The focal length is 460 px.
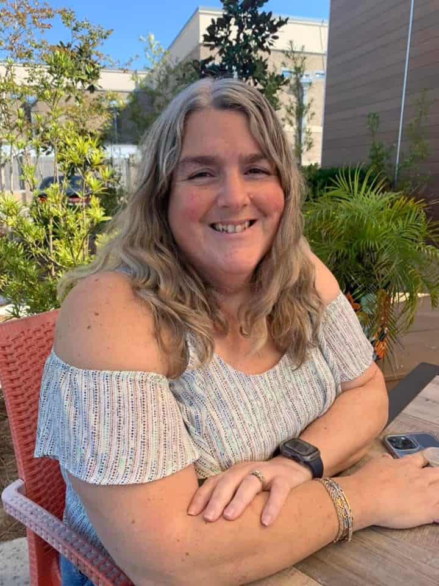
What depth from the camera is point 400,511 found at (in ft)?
3.30

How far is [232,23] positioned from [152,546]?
4191mm

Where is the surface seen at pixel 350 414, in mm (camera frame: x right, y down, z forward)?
(362, 335, 1275)

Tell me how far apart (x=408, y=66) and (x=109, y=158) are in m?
5.59

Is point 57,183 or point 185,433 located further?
point 57,183

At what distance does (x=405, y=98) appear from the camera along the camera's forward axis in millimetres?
8344

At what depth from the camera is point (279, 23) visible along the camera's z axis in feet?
12.9

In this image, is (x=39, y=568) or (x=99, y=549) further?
(x=39, y=568)

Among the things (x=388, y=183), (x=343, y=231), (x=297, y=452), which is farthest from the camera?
(x=388, y=183)

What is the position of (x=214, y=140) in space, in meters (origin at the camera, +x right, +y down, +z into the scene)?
(-0.01, -0.37, 1.13)

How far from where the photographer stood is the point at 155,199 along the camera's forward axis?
119 centimetres

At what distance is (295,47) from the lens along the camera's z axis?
9031 millimetres

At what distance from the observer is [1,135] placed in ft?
12.3

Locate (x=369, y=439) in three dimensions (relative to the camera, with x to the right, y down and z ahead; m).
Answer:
(0.41, 0.40, 1.26)

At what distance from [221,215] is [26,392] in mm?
696

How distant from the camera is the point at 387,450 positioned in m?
1.29

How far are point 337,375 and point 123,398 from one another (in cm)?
69

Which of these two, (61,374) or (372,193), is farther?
(372,193)

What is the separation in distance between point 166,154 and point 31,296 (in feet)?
6.52

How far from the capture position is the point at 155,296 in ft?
3.50

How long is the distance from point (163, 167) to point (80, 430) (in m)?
0.64

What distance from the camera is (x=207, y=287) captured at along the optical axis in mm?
1264

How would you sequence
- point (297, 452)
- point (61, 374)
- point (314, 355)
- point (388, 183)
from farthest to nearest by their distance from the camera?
point (388, 183) → point (314, 355) → point (297, 452) → point (61, 374)
